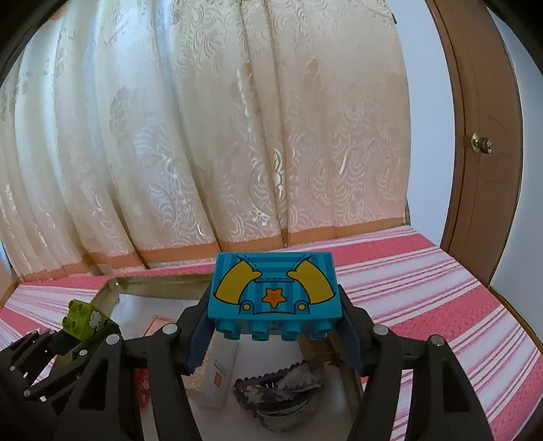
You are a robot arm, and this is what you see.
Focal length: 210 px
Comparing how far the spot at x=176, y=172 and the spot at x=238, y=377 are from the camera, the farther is the spot at x=176, y=172.
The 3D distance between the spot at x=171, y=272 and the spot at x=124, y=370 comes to 295 millimeters.
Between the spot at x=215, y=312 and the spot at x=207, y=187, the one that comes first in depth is the spot at x=215, y=312.
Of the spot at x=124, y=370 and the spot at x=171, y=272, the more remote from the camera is the spot at x=171, y=272.
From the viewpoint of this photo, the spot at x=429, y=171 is 394 millimeters away.
